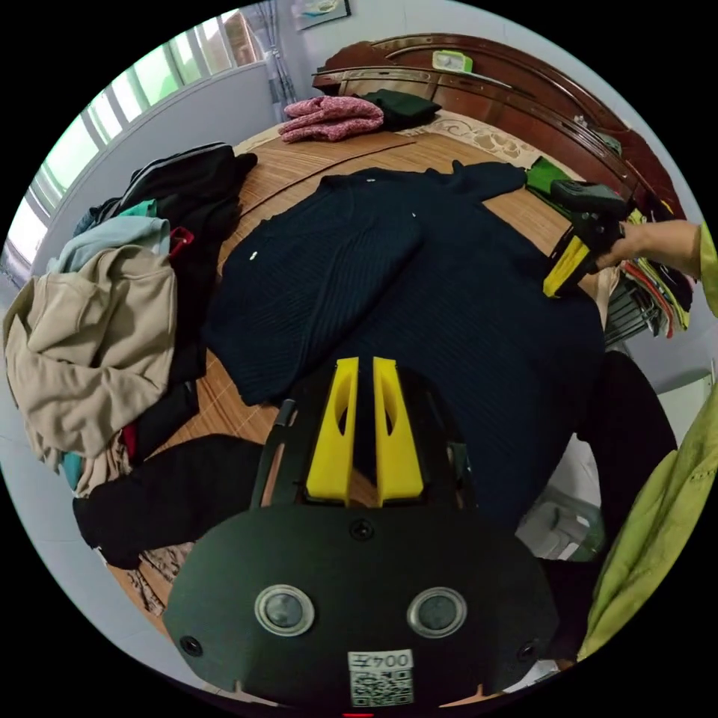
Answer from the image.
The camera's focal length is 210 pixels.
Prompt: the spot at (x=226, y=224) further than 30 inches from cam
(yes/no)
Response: No

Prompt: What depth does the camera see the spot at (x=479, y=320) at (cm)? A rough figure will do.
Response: About 30 centimeters

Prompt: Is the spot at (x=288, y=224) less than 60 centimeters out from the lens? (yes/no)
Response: Yes

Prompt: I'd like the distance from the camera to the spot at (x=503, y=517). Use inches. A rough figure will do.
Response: About 9 inches

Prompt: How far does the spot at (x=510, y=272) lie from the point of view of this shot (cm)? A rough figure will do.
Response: About 33 centimeters

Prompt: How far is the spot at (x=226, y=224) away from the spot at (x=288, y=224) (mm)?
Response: About 175 millimeters

